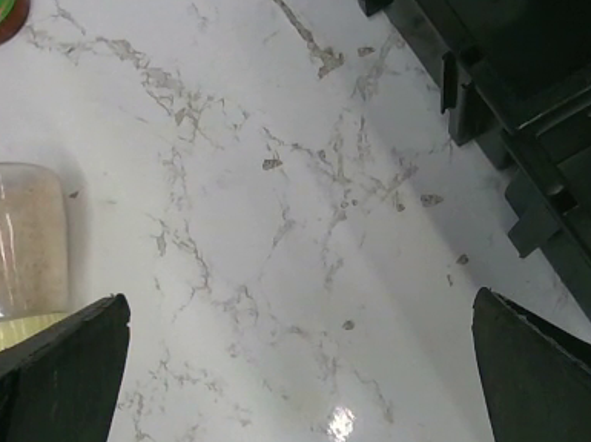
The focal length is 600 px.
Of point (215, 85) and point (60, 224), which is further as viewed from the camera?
point (215, 85)

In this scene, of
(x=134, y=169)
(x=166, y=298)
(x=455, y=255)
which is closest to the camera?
(x=455, y=255)

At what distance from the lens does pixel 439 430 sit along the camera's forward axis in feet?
0.91

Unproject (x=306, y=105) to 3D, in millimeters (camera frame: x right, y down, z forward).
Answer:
(6, -62, 326)

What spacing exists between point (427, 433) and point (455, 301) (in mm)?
63

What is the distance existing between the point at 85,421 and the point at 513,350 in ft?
0.29

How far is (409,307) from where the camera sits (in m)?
0.29

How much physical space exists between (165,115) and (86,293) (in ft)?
0.35

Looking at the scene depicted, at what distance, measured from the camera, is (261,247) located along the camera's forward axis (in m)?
0.31

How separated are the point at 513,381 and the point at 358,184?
199 millimetres

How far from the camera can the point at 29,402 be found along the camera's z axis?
98 millimetres

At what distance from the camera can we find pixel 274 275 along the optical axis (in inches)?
12.14

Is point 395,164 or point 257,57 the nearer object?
point 395,164

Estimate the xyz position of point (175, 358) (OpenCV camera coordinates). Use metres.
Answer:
(-0.061, 0.070, 0.308)

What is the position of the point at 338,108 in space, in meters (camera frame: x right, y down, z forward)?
(0.023, -0.060, 0.322)

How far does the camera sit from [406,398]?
28.3cm

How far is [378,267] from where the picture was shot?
0.981 feet

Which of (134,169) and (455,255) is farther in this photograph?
(134,169)

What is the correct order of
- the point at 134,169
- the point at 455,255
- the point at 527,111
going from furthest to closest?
the point at 134,169, the point at 455,255, the point at 527,111

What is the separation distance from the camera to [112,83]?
352mm

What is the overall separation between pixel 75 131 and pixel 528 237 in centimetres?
25.2

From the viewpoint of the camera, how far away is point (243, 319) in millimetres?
306

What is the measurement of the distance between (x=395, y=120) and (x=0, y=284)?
8.31 inches
